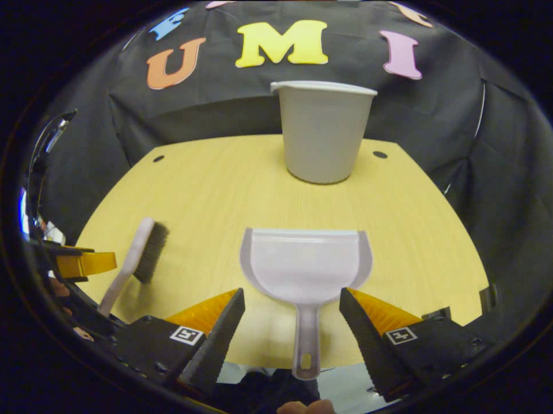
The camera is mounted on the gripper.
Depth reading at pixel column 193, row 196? 37.3cm
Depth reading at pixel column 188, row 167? 47.8cm
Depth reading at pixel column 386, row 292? 19.4cm
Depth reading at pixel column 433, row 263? 21.1cm
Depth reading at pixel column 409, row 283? 19.6cm
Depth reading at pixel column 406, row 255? 23.6cm
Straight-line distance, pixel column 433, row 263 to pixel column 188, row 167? 63.1cm
